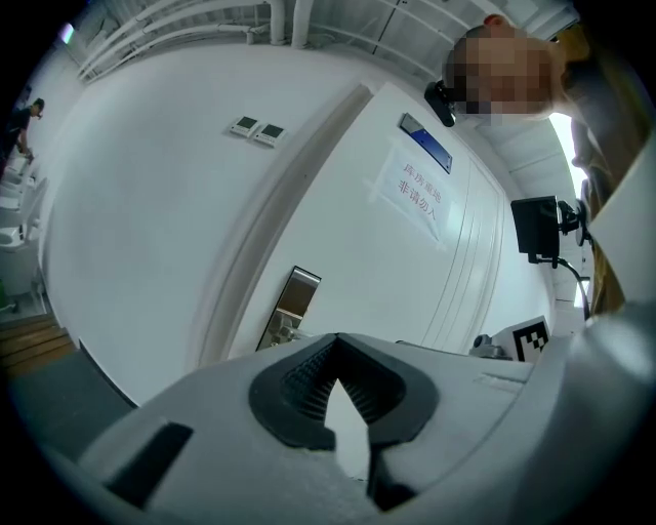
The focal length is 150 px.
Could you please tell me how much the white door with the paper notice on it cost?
I'm afraid the photo can't show what the door cost.

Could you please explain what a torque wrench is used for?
A torque wrench is used to tighten a nut or bolt to a specific torque.

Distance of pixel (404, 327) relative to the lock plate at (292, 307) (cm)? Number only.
35.5

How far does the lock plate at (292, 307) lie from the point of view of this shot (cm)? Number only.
34.7

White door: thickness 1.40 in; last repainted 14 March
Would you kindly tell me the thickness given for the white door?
The thickness given for the white door is 1.40 in.

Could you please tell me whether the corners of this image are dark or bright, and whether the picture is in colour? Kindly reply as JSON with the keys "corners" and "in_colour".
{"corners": "dark", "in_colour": true}

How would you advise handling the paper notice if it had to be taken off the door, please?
Peel it slowly from a corner.

